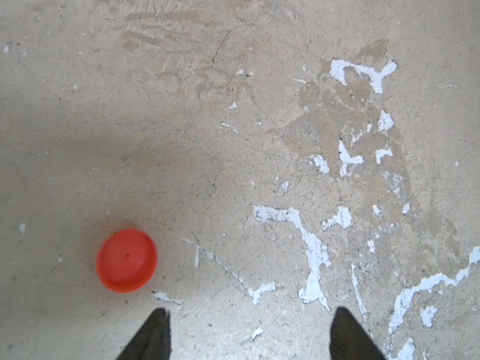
For the fingers to line up with the red cap at column 129, row 254, the hand should shift 5.9 cm left.
In the gripper's forward direction, the gap from the tips to the red cap at column 129, row 254 measures 4.8 cm.
